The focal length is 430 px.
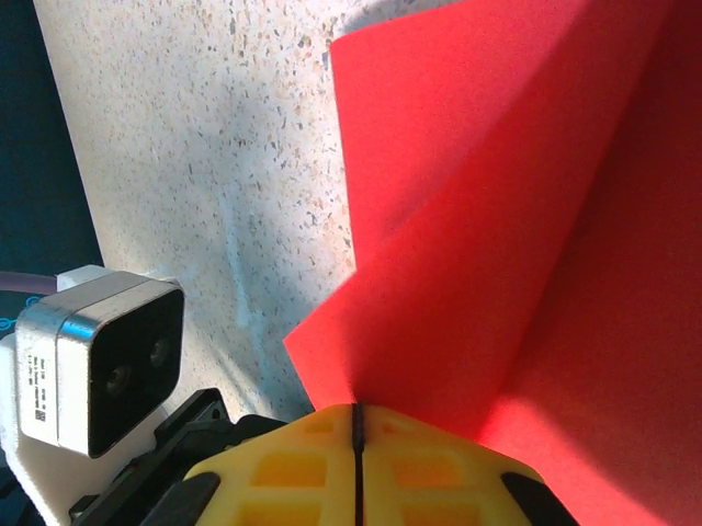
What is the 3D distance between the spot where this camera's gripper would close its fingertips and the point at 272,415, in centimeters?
13.9

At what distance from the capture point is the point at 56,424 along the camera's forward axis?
11.3cm

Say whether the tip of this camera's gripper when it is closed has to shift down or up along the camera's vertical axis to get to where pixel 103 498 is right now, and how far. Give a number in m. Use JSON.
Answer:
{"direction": "down", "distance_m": 0.037}

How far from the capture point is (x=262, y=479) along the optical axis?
6.7 cm

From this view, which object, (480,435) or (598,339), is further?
(480,435)

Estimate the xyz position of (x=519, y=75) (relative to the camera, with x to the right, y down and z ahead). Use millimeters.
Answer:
(26, -30, 66)

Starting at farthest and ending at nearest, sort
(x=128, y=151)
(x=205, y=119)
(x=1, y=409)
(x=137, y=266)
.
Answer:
(x=137, y=266) → (x=128, y=151) → (x=205, y=119) → (x=1, y=409)

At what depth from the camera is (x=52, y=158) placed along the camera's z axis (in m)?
0.531

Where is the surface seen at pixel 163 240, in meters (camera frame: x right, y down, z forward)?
(-0.128, -0.018, 0.291)

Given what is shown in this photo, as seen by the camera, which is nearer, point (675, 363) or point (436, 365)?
point (675, 363)

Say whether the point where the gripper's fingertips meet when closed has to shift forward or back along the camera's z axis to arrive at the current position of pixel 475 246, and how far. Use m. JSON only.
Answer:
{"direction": "back", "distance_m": 0.017}

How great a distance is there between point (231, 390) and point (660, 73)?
257 millimetres

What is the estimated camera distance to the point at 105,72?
29.7cm

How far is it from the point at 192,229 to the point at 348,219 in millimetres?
144

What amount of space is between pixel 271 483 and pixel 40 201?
0.617 meters

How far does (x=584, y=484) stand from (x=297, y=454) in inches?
2.24

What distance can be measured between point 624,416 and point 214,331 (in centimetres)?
22.5

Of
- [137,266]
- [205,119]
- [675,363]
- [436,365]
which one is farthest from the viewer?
[137,266]

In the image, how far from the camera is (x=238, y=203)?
0.180 m

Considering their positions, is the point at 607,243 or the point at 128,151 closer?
the point at 607,243

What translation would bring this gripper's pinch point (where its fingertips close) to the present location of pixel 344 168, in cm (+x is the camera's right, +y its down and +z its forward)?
(-0.3, -6.0, 1.6)

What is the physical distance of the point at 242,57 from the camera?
0.478 ft

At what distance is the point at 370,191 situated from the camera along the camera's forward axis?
0.099 meters

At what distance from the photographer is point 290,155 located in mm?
140

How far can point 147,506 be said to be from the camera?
13.1 centimetres

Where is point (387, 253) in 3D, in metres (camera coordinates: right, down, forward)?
(0.007, -0.003, 0.082)

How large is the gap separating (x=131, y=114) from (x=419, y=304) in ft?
0.877
